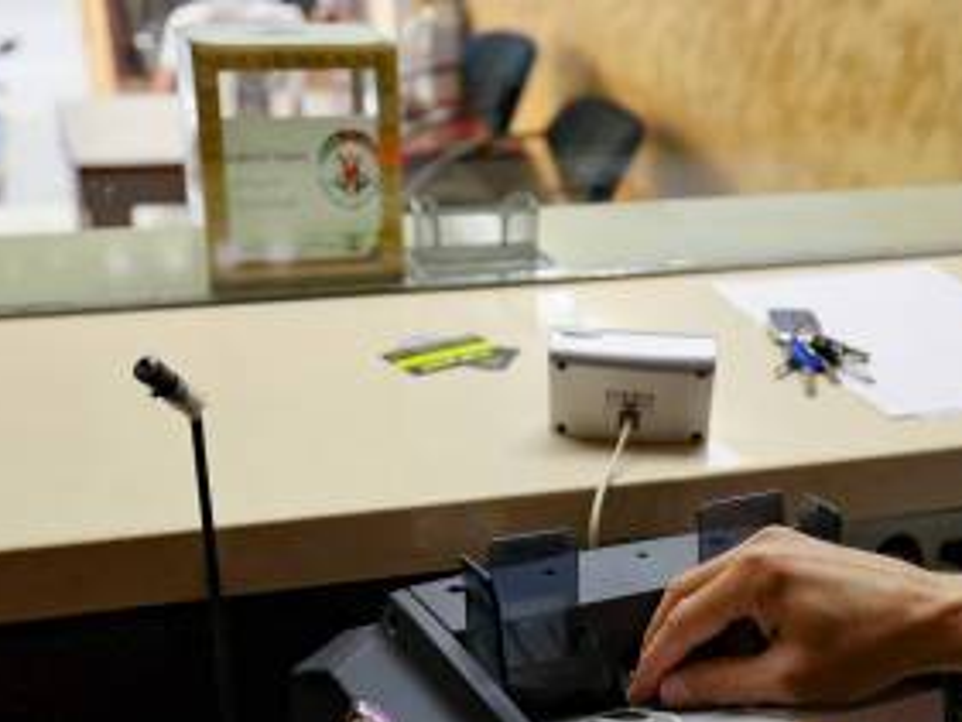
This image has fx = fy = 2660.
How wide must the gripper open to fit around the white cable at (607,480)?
0.4 cm

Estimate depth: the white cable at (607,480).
152.4 cm

